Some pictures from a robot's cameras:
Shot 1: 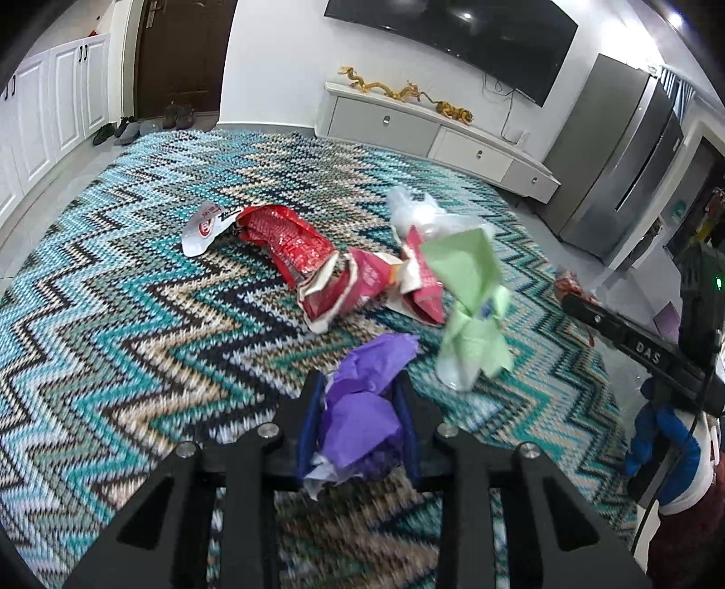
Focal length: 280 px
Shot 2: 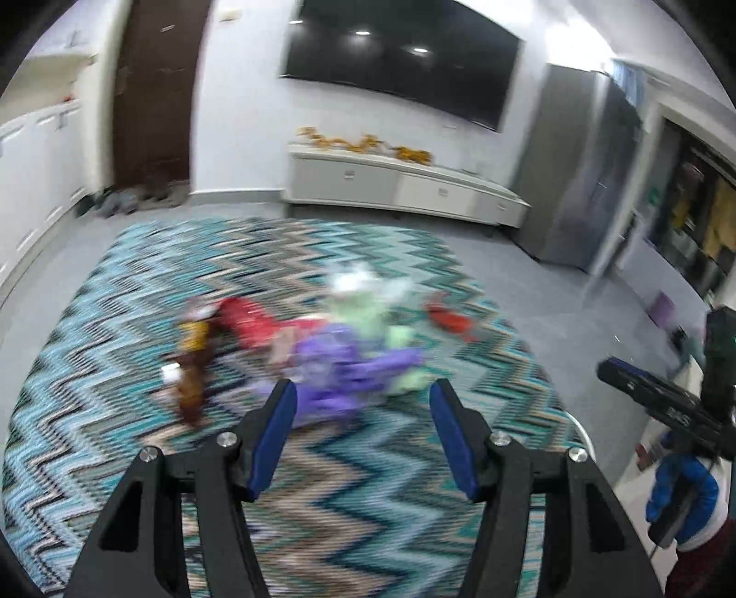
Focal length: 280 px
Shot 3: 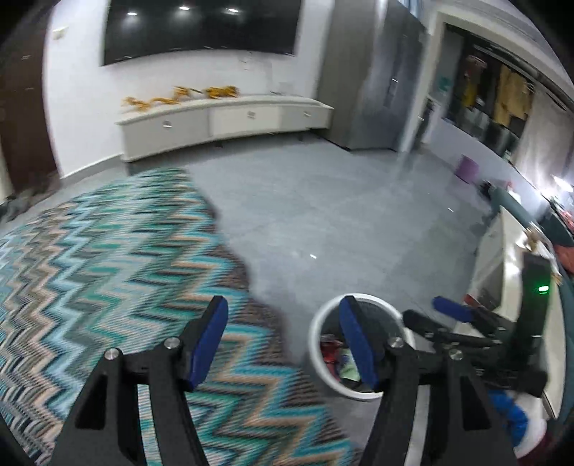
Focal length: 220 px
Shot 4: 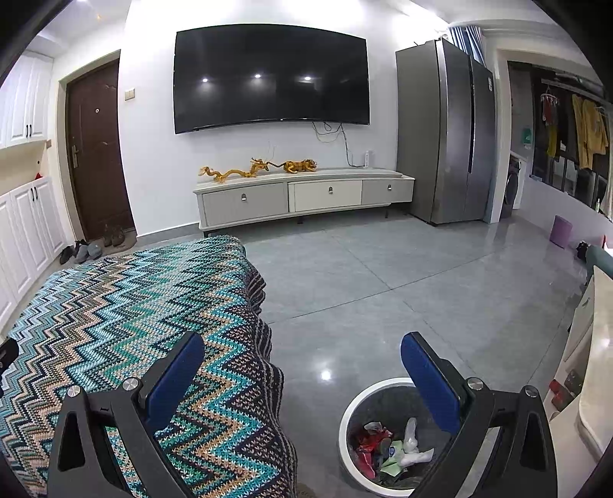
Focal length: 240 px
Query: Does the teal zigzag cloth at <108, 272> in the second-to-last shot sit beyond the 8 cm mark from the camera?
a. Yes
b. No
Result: a
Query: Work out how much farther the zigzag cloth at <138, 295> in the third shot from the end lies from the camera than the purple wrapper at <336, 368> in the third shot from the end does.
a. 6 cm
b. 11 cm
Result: a
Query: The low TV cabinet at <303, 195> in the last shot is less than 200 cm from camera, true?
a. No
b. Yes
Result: b
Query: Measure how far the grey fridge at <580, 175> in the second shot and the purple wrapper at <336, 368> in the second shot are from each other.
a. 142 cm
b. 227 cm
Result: b
